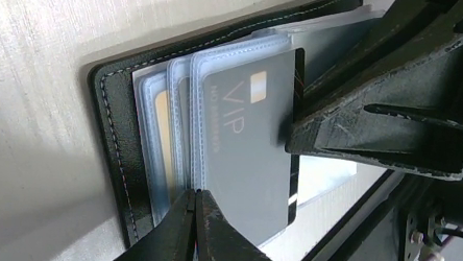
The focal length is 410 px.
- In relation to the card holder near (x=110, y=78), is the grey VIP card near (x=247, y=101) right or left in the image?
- Right
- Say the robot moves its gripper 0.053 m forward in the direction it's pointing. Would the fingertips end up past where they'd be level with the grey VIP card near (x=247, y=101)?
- Yep
